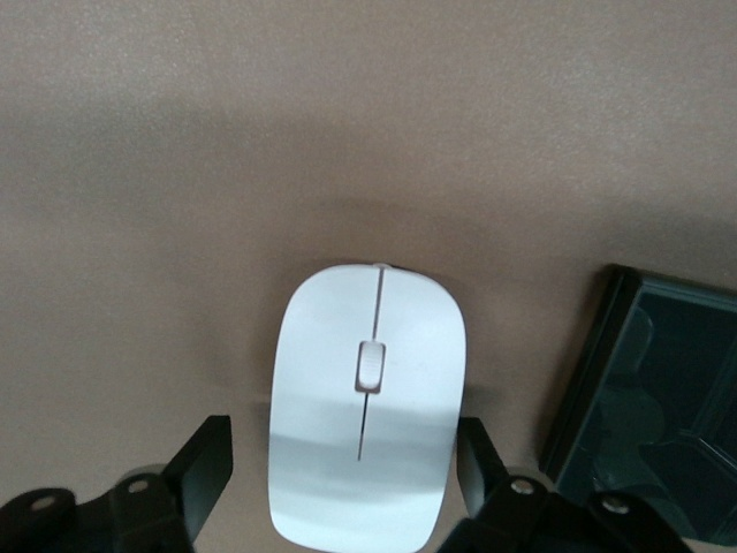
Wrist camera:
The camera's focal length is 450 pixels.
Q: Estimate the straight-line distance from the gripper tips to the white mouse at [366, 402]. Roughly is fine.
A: Around 0.04 meters.
